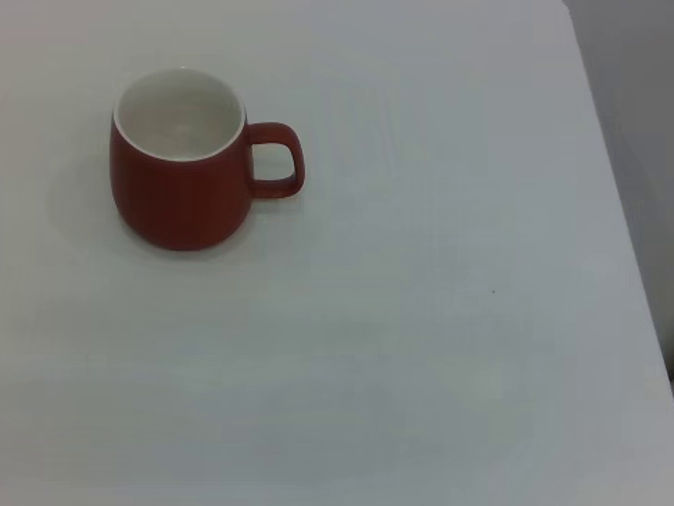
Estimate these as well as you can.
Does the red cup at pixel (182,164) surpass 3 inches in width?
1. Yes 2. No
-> 1.
